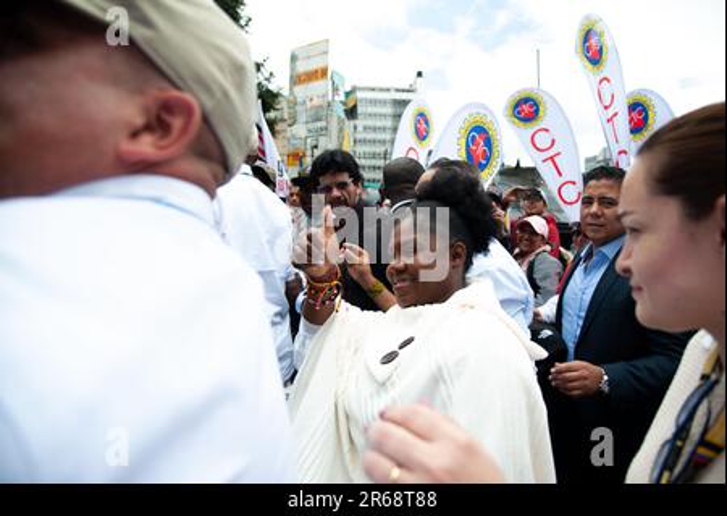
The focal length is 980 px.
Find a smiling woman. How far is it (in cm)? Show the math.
Position in the image: (420, 346)
Edge pixels: (365, 479), (475, 175)
Apparent size = √((475 - 365)² + (479 - 175)²) = 323 px
Actual size ≈ 65.9 cm
Distance from the camera = focal length × actual size / apparent size = 980 × 65.9 / 323 = 199.9 cm
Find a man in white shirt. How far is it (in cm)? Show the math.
Position in the image: (262, 249)
Edge pixels: (243, 165), (289, 379)
Apparent size = √((289 - 243)² + (379 - 165)²) = 219 px
Actual size ≈ 54.9 cm
Distance from the camera = focal length × actual size / apparent size = 980 × 54.9 / 219 = 245.7 cm
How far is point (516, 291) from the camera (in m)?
2.726
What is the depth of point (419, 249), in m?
2.198
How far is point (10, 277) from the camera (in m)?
1.090
